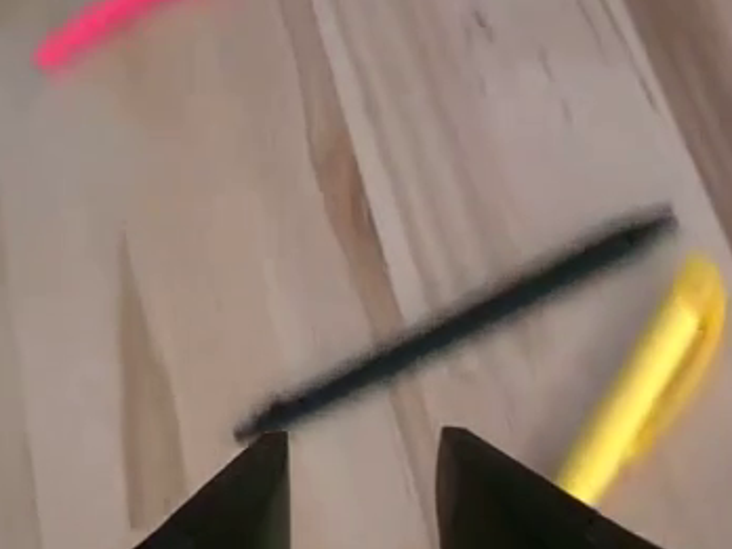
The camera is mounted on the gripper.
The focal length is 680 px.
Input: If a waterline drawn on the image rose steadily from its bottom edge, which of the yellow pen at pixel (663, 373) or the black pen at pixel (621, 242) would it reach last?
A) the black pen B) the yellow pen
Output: A
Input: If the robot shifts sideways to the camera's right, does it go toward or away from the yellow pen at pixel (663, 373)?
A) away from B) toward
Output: B
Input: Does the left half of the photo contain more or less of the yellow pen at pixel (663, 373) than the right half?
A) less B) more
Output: A
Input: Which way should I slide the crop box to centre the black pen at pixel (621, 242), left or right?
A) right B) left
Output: A
